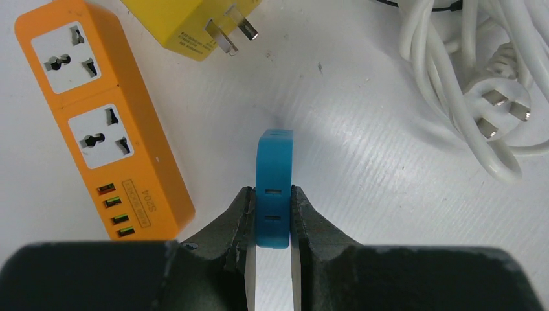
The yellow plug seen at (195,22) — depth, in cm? Approximately 13.9 centimetres
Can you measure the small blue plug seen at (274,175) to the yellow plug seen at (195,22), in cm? Approximately 8.6 centimetres
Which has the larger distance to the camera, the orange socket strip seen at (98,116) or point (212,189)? Point (212,189)
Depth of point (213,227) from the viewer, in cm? Approximately 9.0 centimetres
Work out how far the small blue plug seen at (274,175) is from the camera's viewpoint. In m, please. Approximately 0.130 metres
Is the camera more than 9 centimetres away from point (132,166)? Yes
